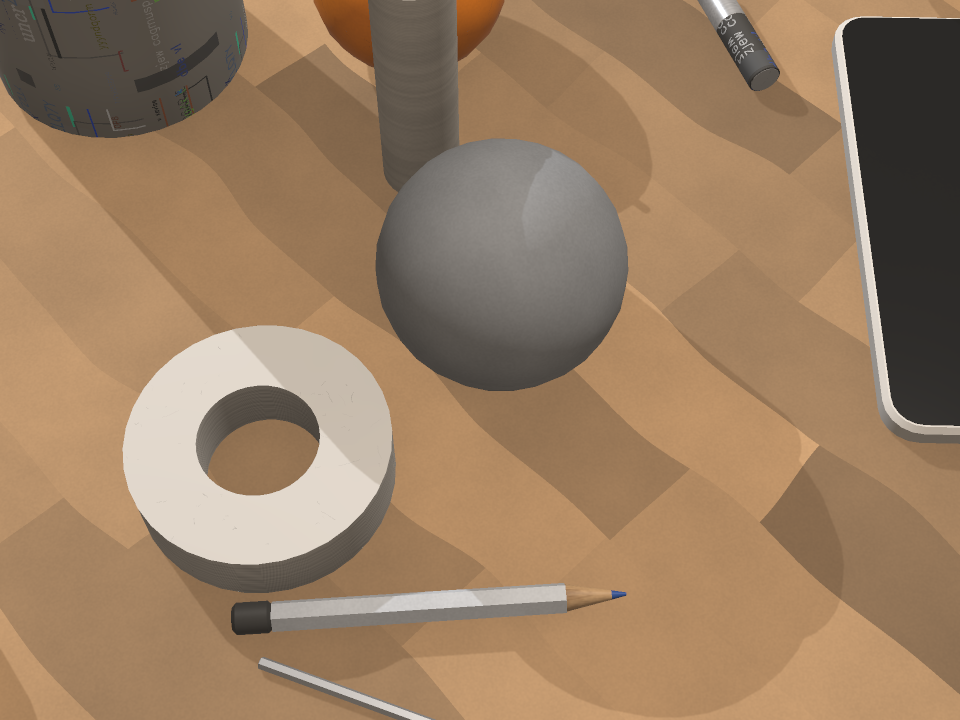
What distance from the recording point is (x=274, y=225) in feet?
1.42

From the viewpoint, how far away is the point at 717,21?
18.33 inches

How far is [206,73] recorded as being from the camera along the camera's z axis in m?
0.44

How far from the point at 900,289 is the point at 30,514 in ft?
0.81

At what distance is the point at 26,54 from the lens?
0.42 m

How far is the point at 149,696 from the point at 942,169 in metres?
0.27

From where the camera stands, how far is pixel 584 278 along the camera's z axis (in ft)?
1.18

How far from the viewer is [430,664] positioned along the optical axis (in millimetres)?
366

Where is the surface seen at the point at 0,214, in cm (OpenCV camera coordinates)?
(-14.3, -4.3, 43.6)

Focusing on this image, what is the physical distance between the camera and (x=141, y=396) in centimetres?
38.3

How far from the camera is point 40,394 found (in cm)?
40.5

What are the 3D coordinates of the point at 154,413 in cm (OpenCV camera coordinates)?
(-8.5, 1.4, 38.0)

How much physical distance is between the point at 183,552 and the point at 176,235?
0.363 ft

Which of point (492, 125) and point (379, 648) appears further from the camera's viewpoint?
point (492, 125)

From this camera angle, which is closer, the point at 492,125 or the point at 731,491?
the point at 731,491

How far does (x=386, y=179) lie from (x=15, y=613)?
0.542 ft

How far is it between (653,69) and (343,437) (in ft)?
0.56

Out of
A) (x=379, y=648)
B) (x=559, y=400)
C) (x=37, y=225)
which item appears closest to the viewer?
(x=379, y=648)

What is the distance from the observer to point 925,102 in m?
0.45

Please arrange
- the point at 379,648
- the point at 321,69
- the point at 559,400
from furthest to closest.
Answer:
the point at 321,69 → the point at 559,400 → the point at 379,648

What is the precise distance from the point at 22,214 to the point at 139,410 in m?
0.09

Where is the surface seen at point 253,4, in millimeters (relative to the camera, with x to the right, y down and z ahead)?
(-74, -117, 479)

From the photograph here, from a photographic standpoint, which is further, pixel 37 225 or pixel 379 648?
pixel 37 225
